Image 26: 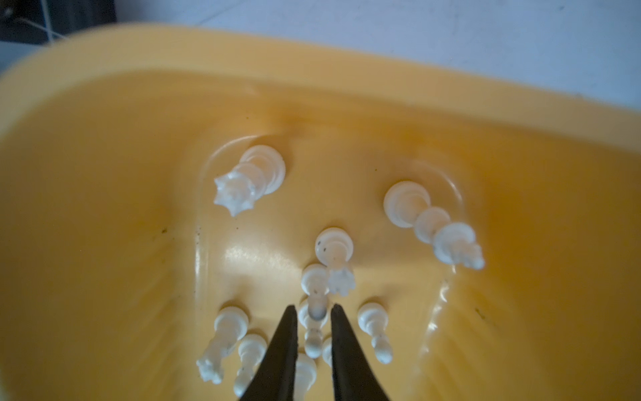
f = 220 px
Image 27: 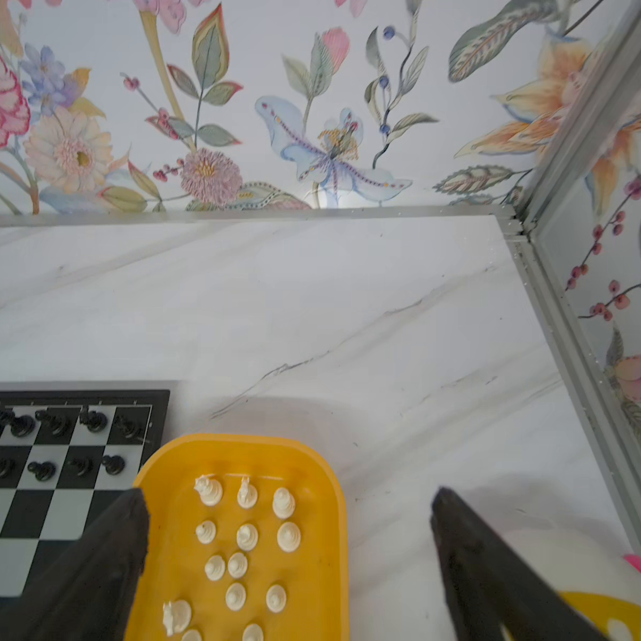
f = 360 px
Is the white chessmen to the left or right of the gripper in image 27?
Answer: left
